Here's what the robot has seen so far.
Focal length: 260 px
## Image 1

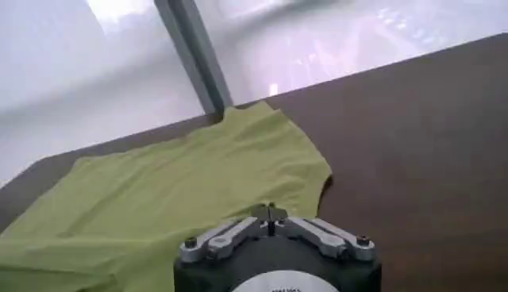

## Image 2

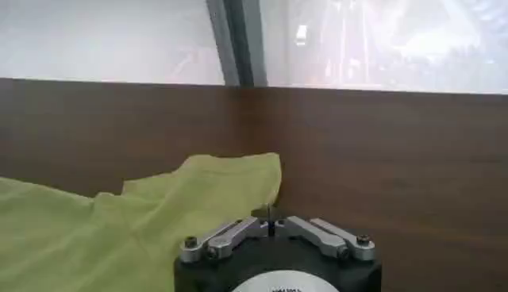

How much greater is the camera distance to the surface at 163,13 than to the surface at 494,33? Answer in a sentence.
How much farther the surface at 163,13 is than the surface at 494,33 from the camera: 101 mm.
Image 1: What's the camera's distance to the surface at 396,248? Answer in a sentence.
The surface at 396,248 lies at roughly 220 mm from the camera.
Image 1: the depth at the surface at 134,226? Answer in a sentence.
The depth at the surface at 134,226 is 371 mm.
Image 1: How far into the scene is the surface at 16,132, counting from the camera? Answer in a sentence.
The estimated depth of the surface at 16,132 from the camera is 832 mm.
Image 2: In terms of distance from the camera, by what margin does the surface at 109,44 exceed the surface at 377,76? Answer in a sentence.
Along the viewing axis, the surface at 109,44 lies beyond the surface at 377,76 by 93 mm.
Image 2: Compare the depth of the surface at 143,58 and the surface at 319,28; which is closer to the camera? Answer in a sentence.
Checking the surface at 143,58 against the surface at 319,28, the one with less depth is the surface at 319,28.
